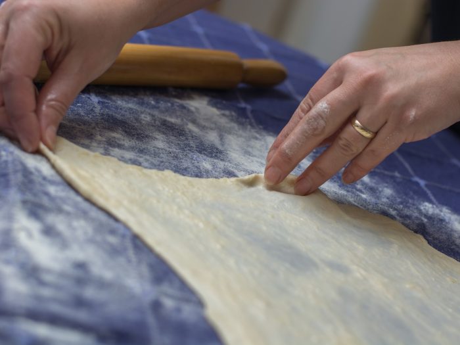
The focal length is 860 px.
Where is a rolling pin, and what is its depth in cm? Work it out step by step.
Position in the image: (184, 69)
Endpoints: (41, 67), (285, 71)
Size in the image = sqrt((285 - 41)^2 + (71 - 67)^2) = 244 px
Real size ≈ 29.0 cm
Depth = focal length * real size / size in the image = 860 * 29.0 / 244 = 102.2 cm
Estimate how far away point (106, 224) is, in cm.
66.8
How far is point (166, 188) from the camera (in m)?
0.74
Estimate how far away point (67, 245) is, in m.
0.63
